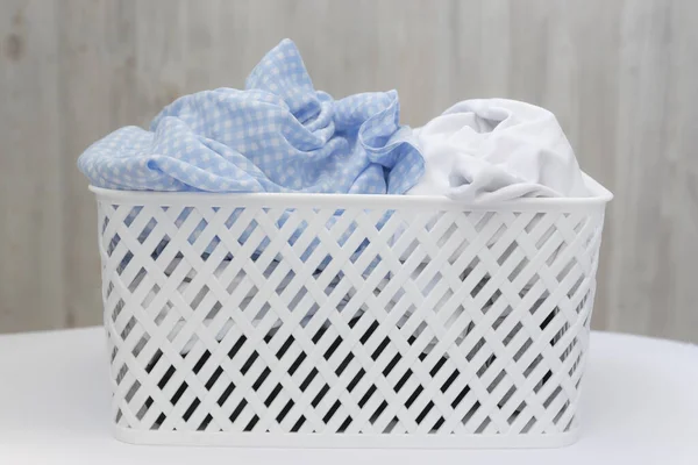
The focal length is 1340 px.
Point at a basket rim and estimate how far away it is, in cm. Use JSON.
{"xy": [350, 201], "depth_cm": 88.1}
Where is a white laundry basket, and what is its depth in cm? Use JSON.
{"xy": [347, 317], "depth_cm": 89.5}
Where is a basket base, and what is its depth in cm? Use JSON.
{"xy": [347, 441], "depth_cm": 90.3}
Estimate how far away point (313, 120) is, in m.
0.977
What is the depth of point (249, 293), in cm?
91.0
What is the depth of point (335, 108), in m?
0.984
